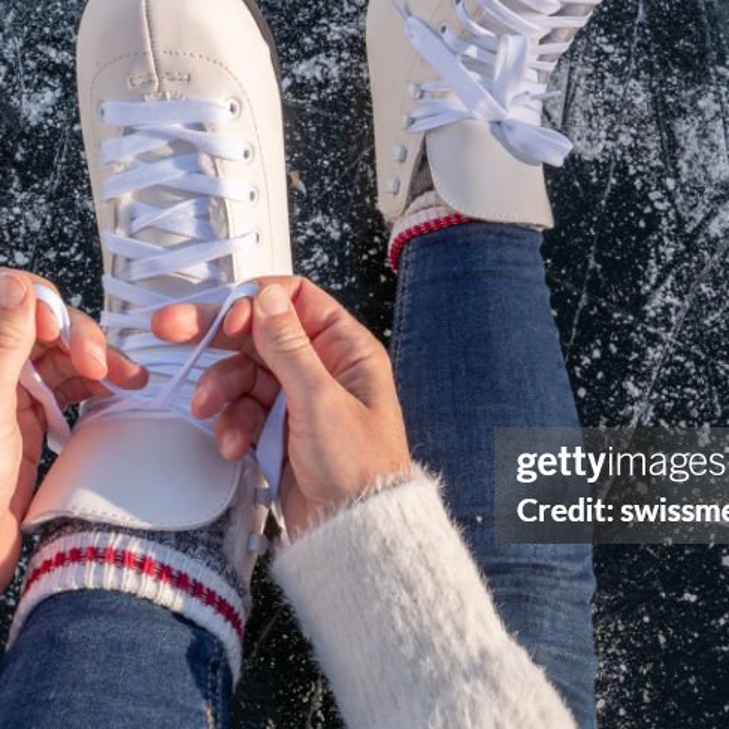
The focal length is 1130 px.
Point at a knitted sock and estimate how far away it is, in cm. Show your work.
Location: (145, 574)
Opposite edges: (32, 556), (245, 590)
Size in the image = √((245 - 32)² + (590 - 556)²) = 216 px
Real size ≈ 8.6 cm
Depth = focal length × real size / size in the image = 1130 × 8.6 / 216 = 45.0 cm
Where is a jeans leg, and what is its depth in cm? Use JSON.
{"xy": [480, 393], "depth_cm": 52.4}
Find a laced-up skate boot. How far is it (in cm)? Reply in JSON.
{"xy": [151, 257], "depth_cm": 54.4}
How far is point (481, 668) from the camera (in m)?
0.401
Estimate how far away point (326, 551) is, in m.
0.428
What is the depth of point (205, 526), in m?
0.462
